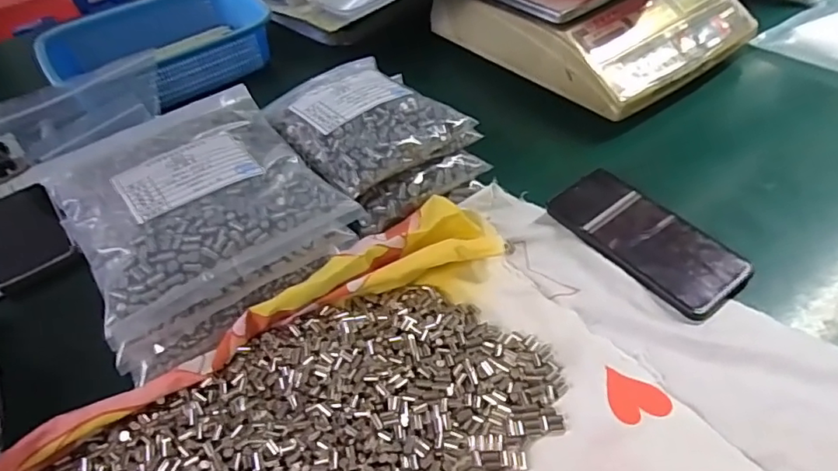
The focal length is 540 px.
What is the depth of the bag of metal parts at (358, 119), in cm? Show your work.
Edge pixels: (262, 109), (480, 137)
True span across the line of sight ~ 20.6 cm
Span in pixels = sqrt((480 - 262)**2 + (137 - 109)**2) = 220 px
Distance from the camera = focal length * true span / span in pixels = 540 * 20.6 / 220 = 50.6 cm
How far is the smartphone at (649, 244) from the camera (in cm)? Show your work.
Edge pixels: (574, 183), (732, 298)
True span across the line of sight ~ 16.7 cm
Span in pixels = sqrt((732 - 574)**2 + (298 - 183)**2) = 195 px
Distance from the camera = focal length * true span / span in pixels = 540 * 16.7 / 195 = 46.2 cm
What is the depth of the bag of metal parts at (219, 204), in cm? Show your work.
Edge pixels: (106, 314), (361, 207)
True span across the line of sight ~ 22.9 cm
Span in pixels = sqrt((361 - 106)**2 + (314 - 207)**2) = 277 px
Distance from the camera = focal length * true span / span in pixels = 540 * 22.9 / 277 = 44.6 cm
